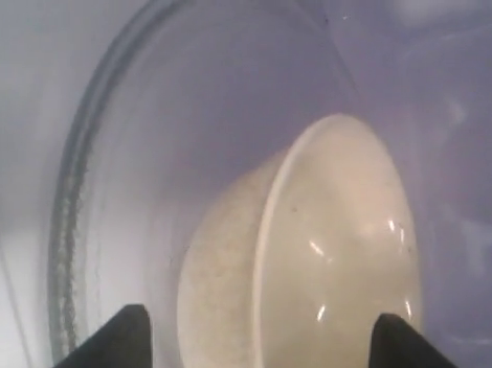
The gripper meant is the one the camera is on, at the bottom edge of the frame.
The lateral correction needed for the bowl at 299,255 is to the right.
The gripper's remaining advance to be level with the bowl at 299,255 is 75 mm.
